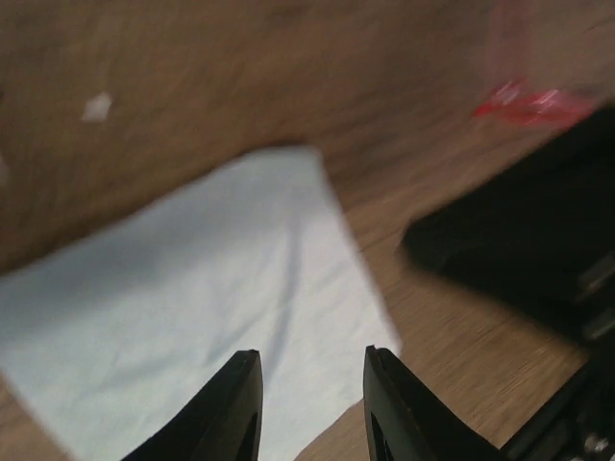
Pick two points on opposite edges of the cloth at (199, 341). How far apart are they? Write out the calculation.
Physical size ~ 14.3 cm
Edges: (40, 422), (361, 260)
Size in the image = sqrt((361 - 40)**2 + (422 - 260)**2) = 360 px
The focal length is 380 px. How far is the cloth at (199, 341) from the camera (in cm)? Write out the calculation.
Distance = focal length * physical size / size in the image = 380 * 14.3 / 360 = 15.1 cm
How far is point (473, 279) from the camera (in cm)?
12.8
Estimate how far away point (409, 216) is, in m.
0.204
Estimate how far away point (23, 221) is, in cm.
12.4
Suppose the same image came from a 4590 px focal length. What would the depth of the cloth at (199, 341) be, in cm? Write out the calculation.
Distance = focal length * physical size / size in the image = 4590 * 14.3 / 360 = 182.3 cm
